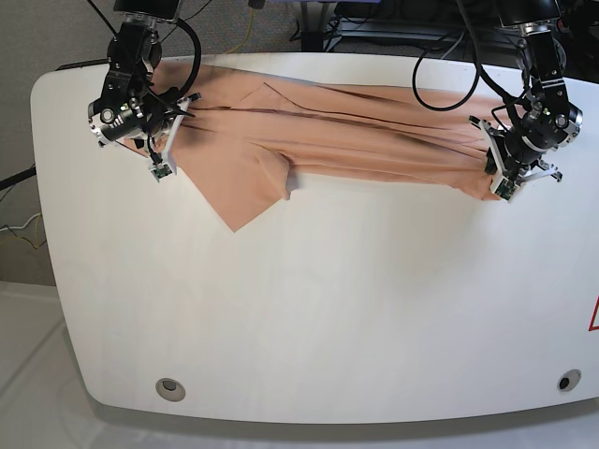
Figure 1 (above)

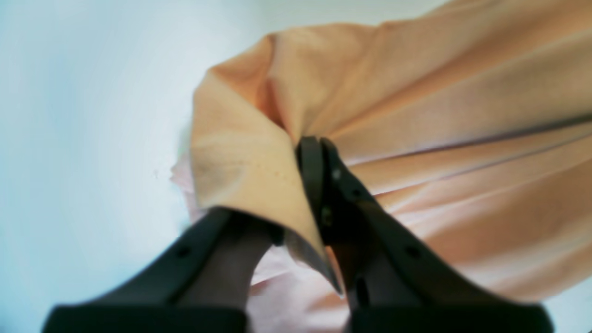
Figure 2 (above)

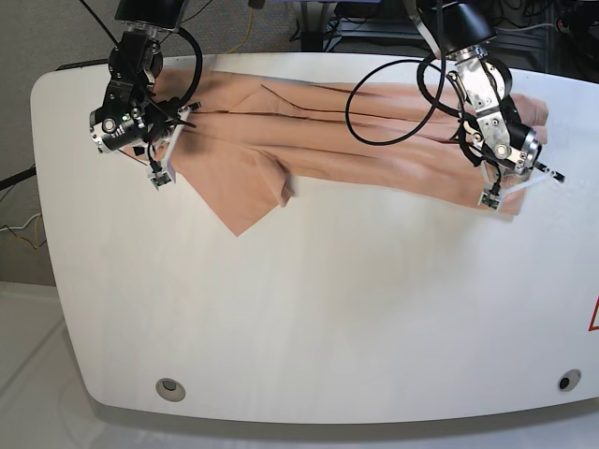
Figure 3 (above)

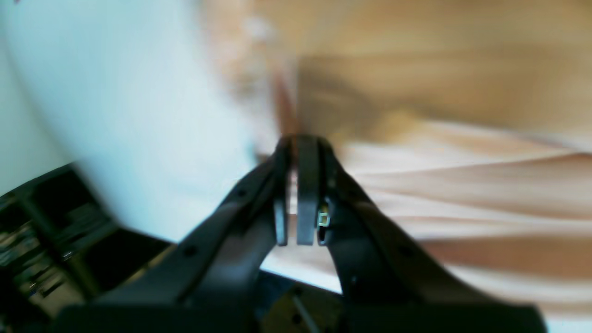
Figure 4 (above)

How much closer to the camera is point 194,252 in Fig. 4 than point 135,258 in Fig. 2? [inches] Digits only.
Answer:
5.2
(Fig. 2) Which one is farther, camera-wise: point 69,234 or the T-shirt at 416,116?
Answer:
point 69,234
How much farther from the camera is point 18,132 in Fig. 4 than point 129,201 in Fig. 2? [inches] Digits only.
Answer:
9.1
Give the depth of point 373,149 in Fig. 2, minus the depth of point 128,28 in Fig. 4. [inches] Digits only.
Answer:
-2.7
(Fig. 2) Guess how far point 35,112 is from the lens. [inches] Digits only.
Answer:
8.0
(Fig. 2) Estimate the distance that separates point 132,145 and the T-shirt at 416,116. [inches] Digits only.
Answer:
7.4
